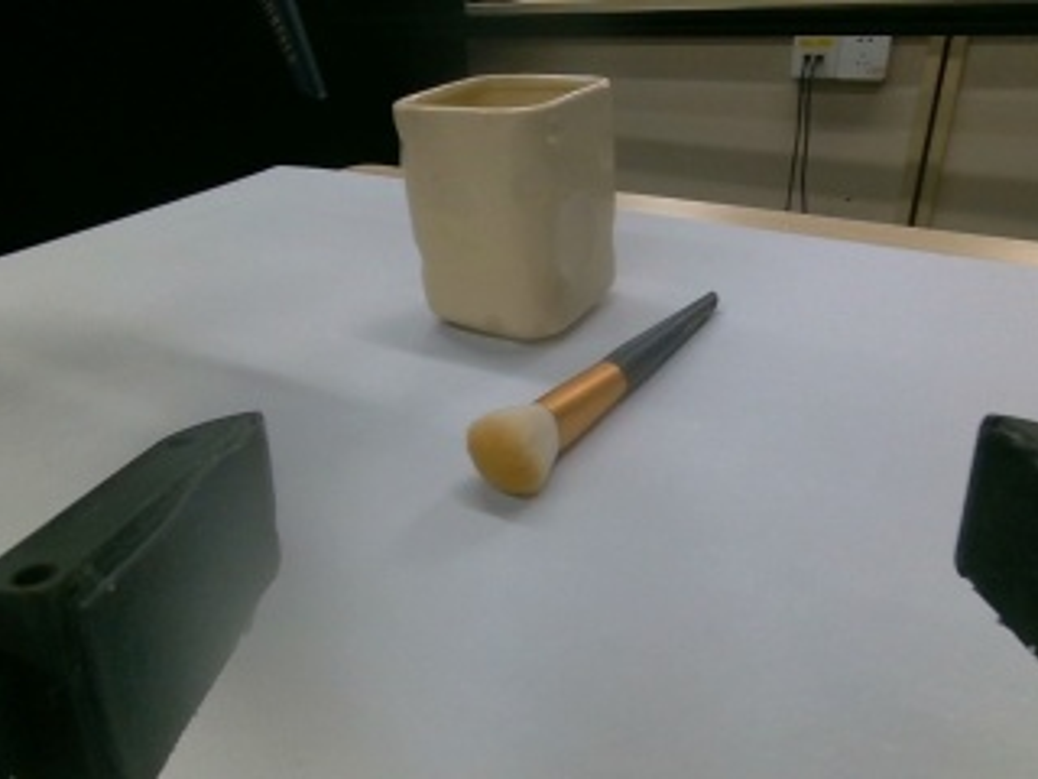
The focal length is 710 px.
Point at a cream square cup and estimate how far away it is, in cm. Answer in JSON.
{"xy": [507, 137], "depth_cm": 28.3}
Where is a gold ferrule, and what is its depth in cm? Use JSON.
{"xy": [582, 397], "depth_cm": 26.7}
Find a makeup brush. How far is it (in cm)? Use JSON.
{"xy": [520, 436], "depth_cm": 23.3}
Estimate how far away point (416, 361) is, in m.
0.332
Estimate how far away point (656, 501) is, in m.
0.237
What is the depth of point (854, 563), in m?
0.207
